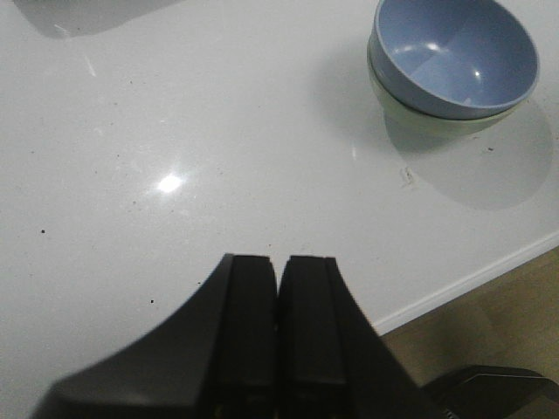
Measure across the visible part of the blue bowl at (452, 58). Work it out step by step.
Physical size ≈ 13.2 cm
Edge pixels: (371, 59), (538, 59)
Apparent size = 538 − 371 = 167 px
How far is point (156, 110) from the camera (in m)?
0.408
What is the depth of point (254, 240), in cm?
34.5
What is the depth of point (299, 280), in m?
0.101
